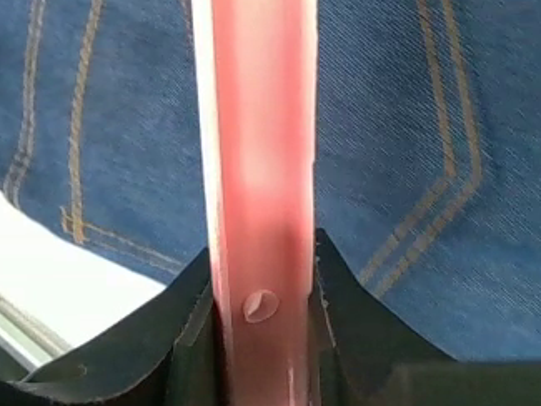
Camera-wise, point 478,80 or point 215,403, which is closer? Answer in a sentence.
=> Between point 478,80 and point 215,403, the lens is nearest to point 215,403.
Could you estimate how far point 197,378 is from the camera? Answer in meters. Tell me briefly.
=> The z-distance from the camera to point 197,378 is 0.083 metres.
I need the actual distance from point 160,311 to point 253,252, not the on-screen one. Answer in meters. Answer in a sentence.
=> Measured point to point, point 160,311 and point 253,252 are 0.017 metres apart.
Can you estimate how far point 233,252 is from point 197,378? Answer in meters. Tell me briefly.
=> The straight-line distance between point 197,378 and point 233,252 is 0.019 metres.
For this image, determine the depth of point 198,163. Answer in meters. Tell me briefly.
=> The image puts point 198,163 at a depth of 0.211 metres.
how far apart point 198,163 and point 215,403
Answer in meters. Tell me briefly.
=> From point 198,163 to point 215,403 it is 0.119 metres.
